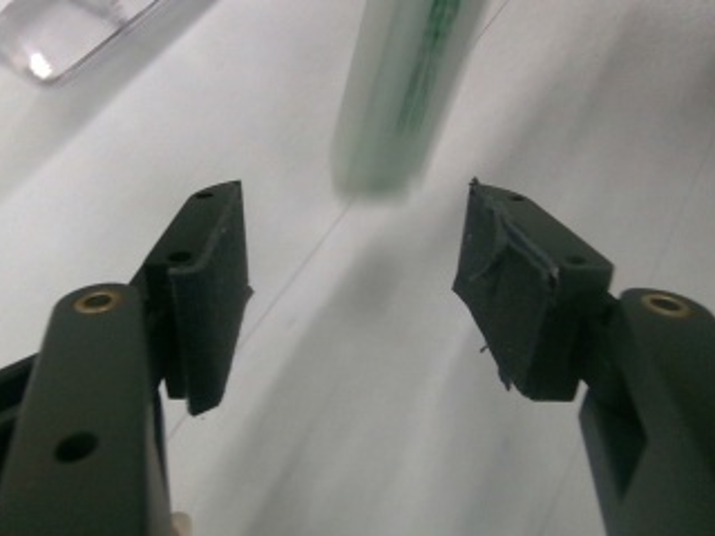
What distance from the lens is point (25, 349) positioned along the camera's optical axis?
0.458ft

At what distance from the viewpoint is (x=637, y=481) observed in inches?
2.56

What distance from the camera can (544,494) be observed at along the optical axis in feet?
0.415

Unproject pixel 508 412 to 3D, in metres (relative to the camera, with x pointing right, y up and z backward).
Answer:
(0.041, -0.039, -0.135)

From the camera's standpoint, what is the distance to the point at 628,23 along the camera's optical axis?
0.673ft

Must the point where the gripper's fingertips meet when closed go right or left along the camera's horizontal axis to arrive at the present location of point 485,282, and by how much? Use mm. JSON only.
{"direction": "right", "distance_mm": 30}

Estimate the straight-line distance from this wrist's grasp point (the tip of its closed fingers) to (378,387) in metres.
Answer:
0.049

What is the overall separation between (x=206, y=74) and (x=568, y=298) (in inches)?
6.50

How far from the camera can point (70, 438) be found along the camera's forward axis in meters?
0.051

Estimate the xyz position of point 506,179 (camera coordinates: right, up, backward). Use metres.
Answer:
(0.050, 0.030, -0.169)

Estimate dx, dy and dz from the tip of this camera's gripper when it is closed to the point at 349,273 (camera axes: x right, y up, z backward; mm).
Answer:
(1, -6, -45)

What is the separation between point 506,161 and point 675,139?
6.1cm

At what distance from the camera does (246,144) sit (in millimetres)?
174

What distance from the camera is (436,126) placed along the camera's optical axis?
179 millimetres

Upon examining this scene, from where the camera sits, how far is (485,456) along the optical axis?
5.13 inches

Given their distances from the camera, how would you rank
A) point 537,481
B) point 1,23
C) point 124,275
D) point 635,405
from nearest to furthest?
point 635,405, point 537,481, point 124,275, point 1,23

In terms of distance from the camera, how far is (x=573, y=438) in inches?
5.23

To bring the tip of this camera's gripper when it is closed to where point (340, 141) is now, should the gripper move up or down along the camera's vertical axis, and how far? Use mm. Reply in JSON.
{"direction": "up", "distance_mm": 41}

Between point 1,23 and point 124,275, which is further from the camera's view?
point 1,23

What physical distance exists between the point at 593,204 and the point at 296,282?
0.332 ft

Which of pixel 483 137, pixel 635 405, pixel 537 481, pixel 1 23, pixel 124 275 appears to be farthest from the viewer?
pixel 1 23

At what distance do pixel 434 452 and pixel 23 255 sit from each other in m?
0.144

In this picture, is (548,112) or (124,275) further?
(548,112)

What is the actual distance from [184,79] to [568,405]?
177mm

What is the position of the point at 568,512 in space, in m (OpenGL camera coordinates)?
(0.053, -0.061, -0.125)

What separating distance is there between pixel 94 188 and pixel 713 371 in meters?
0.176

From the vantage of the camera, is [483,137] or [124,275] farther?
[483,137]
